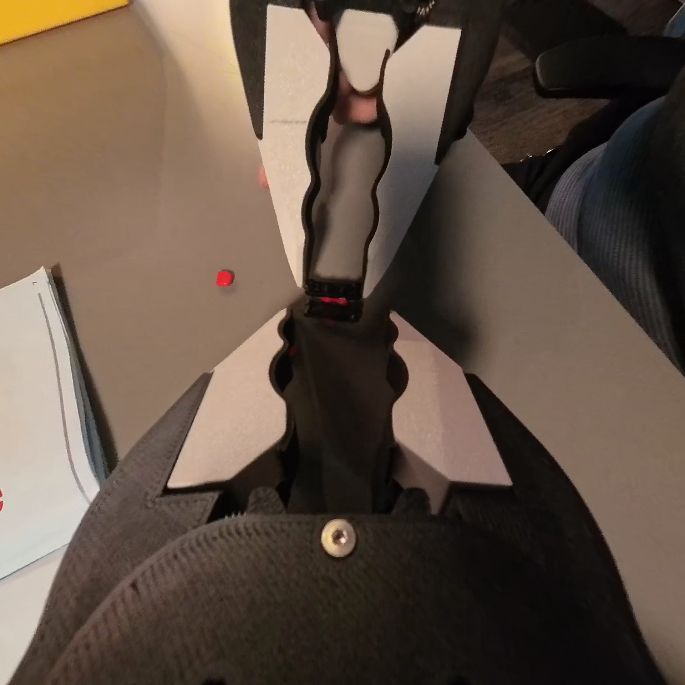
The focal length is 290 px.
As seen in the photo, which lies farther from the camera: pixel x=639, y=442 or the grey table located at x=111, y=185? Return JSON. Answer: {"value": "grey table located at x=111, y=185"}
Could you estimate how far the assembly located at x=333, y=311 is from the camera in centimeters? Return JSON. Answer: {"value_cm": 14.7}
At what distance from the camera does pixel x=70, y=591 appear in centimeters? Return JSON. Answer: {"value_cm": 4.7}
